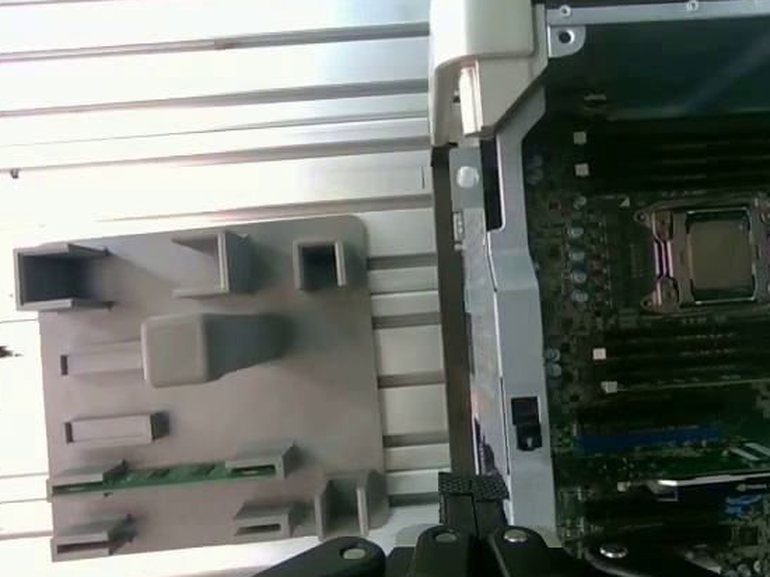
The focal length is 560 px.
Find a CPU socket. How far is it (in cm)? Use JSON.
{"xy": [716, 247], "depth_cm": 35.3}
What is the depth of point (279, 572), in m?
0.097
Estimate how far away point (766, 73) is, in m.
0.300
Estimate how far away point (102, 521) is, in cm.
35.0
